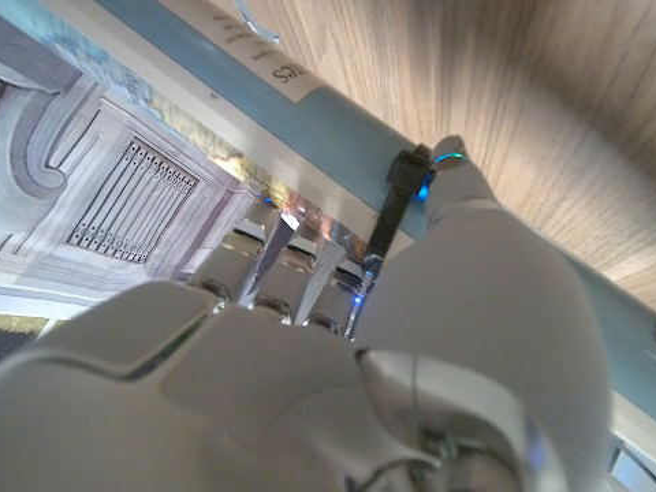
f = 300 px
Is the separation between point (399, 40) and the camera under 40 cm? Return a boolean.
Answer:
true
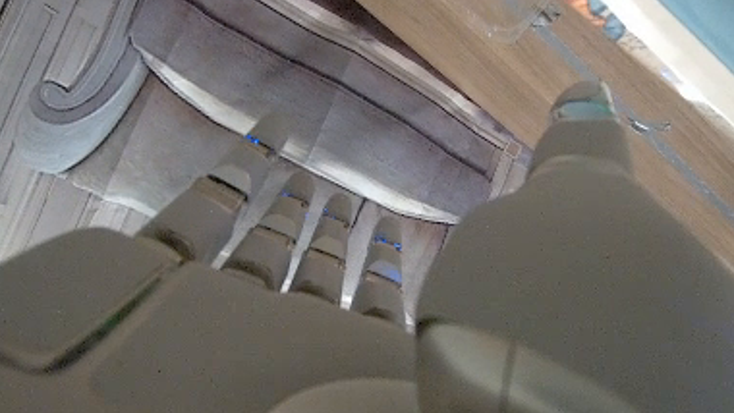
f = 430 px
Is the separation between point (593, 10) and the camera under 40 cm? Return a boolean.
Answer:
true
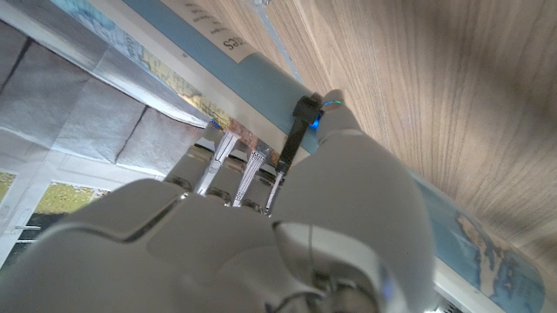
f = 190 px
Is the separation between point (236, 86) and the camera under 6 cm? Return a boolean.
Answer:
false
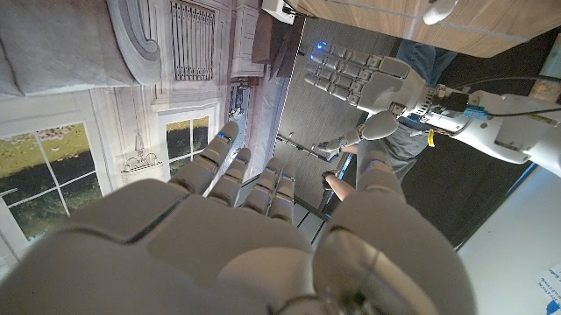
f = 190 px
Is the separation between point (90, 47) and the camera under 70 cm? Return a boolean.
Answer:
true
